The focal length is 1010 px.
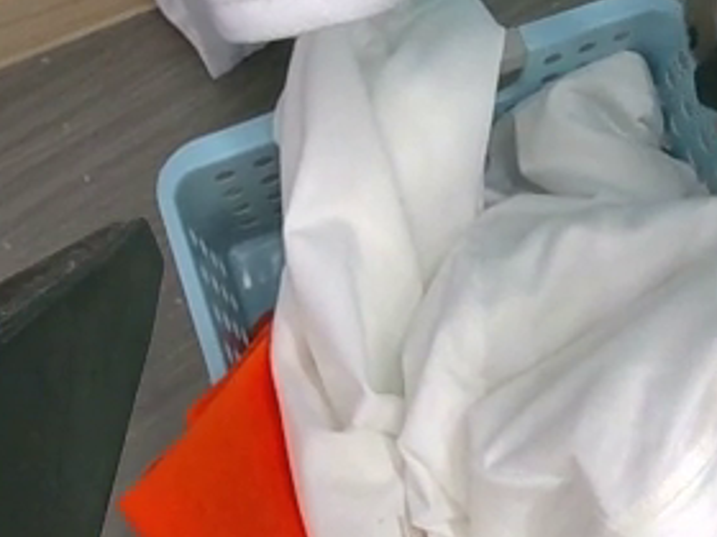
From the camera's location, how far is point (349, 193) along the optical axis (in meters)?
0.333

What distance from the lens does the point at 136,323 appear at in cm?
14.6

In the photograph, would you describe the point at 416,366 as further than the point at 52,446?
Yes

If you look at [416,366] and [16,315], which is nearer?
[16,315]

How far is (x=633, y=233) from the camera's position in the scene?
30.3cm

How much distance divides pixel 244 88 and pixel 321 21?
10.77 inches

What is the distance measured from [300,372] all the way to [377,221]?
0.057 metres

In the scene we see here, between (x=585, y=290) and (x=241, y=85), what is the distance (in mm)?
217

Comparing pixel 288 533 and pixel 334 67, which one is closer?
pixel 288 533

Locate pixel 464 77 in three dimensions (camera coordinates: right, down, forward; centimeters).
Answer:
(3.8, -6.9, 35.6)

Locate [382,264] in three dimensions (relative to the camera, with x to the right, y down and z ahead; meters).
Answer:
(0.008, -0.002, 0.335)

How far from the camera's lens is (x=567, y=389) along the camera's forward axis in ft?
0.914

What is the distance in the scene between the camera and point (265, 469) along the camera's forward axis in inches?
12.13

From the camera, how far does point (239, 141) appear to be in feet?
1.193

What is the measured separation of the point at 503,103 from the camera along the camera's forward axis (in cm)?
39.9

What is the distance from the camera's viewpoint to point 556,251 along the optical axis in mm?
305

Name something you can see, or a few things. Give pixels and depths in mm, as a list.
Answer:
- white t-shirt (585, 412): 269 mm
- blue basket (213, 216): 393 mm

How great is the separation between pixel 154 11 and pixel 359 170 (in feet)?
0.613
